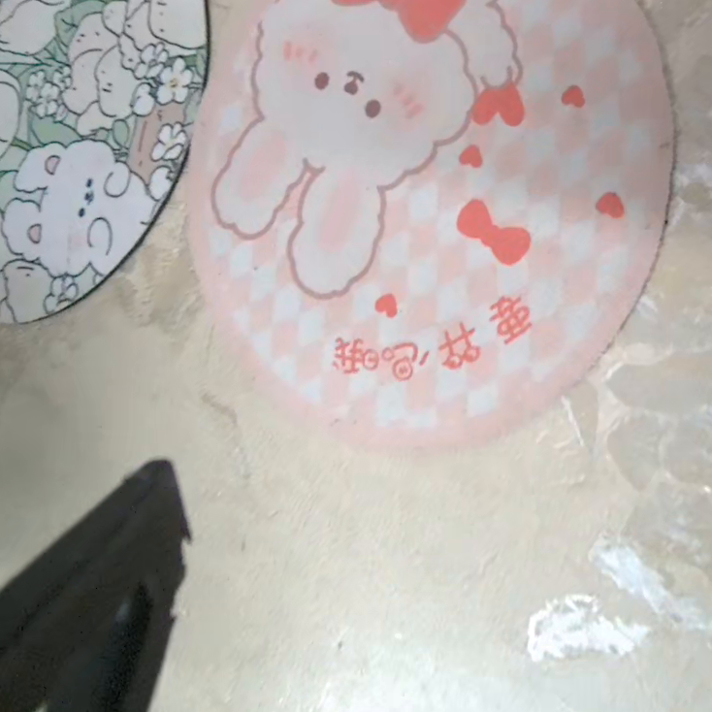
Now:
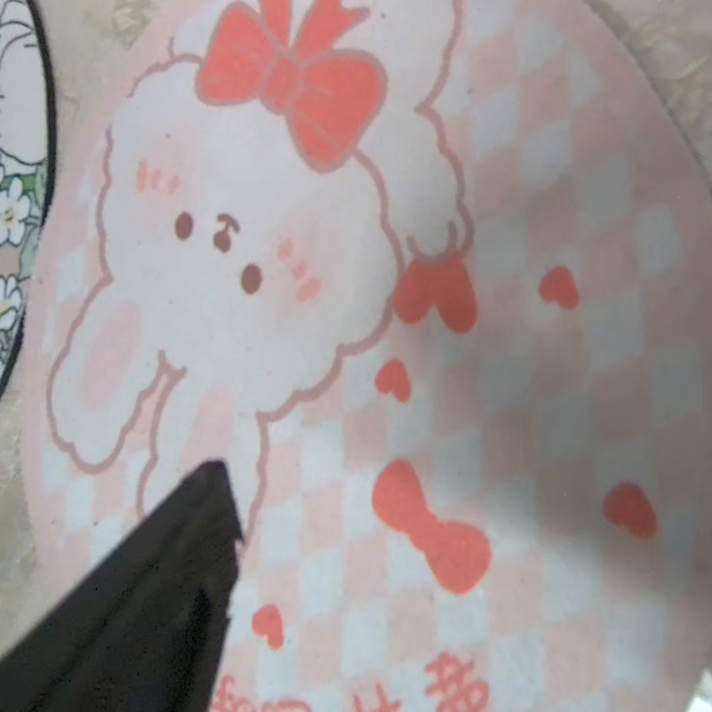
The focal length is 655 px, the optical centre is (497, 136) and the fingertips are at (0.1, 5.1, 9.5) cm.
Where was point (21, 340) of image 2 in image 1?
[186, 164]
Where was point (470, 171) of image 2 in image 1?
[521, 37]
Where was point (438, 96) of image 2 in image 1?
out of view
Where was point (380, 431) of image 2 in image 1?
[462, 185]
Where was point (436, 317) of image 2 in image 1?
[499, 119]
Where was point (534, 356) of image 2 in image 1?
[557, 133]
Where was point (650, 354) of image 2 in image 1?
[623, 125]
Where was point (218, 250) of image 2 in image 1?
[348, 93]
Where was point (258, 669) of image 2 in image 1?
[379, 331]
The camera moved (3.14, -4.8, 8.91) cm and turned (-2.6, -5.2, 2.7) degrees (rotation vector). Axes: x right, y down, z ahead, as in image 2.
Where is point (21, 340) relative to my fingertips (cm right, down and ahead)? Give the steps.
Match in image 1: (186, 164)
Lens distortion: small
Without the rotation = (186, 164) rotated by (2.6, 5.2, -2.7) degrees = (257, 146)
Shift in x = 257 − 21 = 236 px
Pixels from centre = 257 − 497 = -240 px
Depth = (focal length × move right − pixels from centre × move ahead) ÷ shift = (655 × 3.14 − (-240) × 8.91) ÷ 236 = (2056.7 − (-2138.4)) ÷ 236 = 4195.1 ÷ 236 = 17.8 cm
Right of the camera ≈ -13.0 cm
Down from the camera ≈ 5.2 cm
From the fingertips = (right, down, depth) − fingertips = (-13.0, 5.2, 17.8) − (0.1, 5.1, 9.5) = (-13.1, 0.1, 8.3) cm
Between the fingers? no
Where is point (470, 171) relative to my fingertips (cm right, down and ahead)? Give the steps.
Match in image 1: (521, 37)
Lens distortion: small, but non-square pixels can throw off triangulation
Depth ≈ 12.8 cm
Right of the camera = (x − centre x) × depth ÷ focal length = (470 − 497) × 12.8 ÷ 655 = -0.5 cm
Down from the camera = (y − centre y) × depth ÷ focal length = (171 − 136) × 12.8 ÷ 655 = 0.7 cm
From the fingertips = (right, down, depth) − fingertips = (-0.5, 0.7, 12.8) − (0.1, 5.1, 9.5) = (-0.6, -4.4, 3.3) cm
Between the fingers? no
